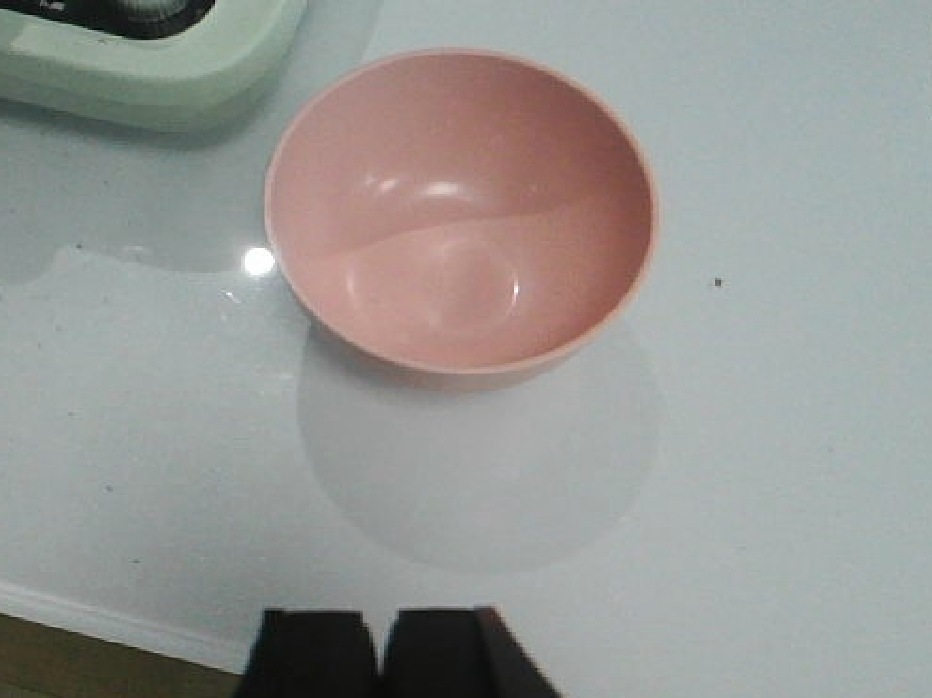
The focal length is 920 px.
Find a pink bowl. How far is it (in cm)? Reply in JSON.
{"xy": [458, 202], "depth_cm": 36.7}
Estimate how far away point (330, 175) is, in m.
0.347
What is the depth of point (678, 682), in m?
0.306
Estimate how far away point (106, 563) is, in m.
0.320
